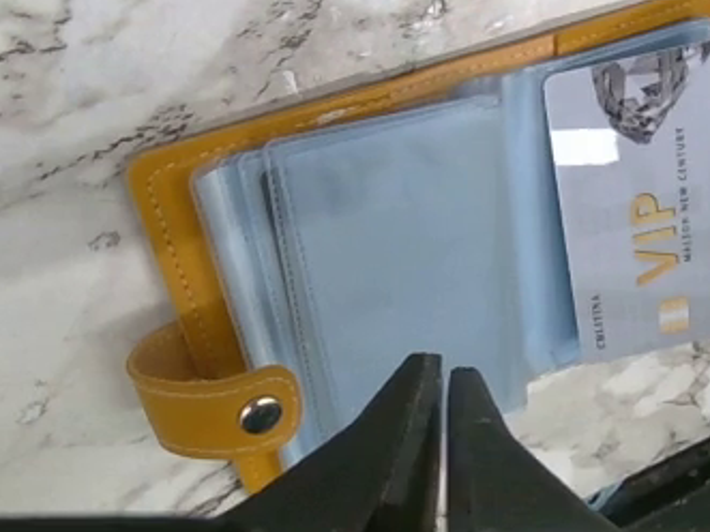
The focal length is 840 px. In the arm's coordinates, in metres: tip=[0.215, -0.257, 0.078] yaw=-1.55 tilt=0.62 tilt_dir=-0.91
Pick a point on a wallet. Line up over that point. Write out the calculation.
Wallet: pixel (346, 232)
Where the gripper would land: (326, 259)
Offset right in the image ~ 0.005 m
Offset up in the image ~ 0.006 m
Image right, in the arm's axes = (cos(yaw), sin(yaw)) = (cos(-1.55), sin(-1.55)) = (0.021, -1.000)
Image up, in the arm's axes = (-sin(yaw), cos(yaw)) = (1.000, 0.021)
Move = offset right * image right + offset up * image up = 0.005 * (0.021, -1.000) + 0.006 * (1.000, 0.021) = (0.006, -0.005) m
Target = tip + move = (0.215, -0.257) + (0.006, -0.005) = (0.221, -0.262) m
Length of the move = sqrt(0.006**2 + (-0.005)**2) = 0.008 m
Lined up already (within 0.02 m)? 0.008 < 0.02, so yes
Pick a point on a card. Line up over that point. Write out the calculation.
Card: pixel (655, 136)
Where the gripper would land: (326, 259)
Offset right in the image ~ 0.087 m
Offset up in the image ~ 0.016 m
Image right, in the arm's axes = (cos(yaw), sin(yaw)) = (cos(-1.55), sin(-1.55)) = (0.021, -1.000)
Image up, in the arm's axes = (-sin(yaw), cos(yaw)) = (1.000, 0.021)
Move = offset right * image right + offset up * image up = 0.087 * (0.021, -1.000) + 0.016 * (1.000, 0.021) = (0.018, -0.087) m
Target = tip + move = (0.215, -0.257) + (0.018, -0.087) = (0.233, -0.344) m
Length of the move = sqrt(0.018**2 + (-0.087)**2) = 0.089 m
Lined up already (within 0.02 m)? 0.089 >= 0.02, so no
